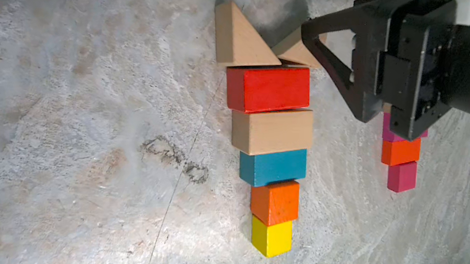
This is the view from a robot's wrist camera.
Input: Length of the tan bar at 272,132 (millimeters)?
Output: Roughly 66 mm.
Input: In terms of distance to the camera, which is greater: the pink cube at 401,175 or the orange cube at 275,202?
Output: The pink cube.
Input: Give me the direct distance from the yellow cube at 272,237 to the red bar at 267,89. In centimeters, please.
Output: Roughly 11.2 cm.
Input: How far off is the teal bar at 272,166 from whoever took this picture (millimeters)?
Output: Roughly 252 mm.
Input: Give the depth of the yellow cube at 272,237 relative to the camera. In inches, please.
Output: Roughly 10.2 in.
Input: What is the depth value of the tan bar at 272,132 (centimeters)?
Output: Roughly 24.4 cm.
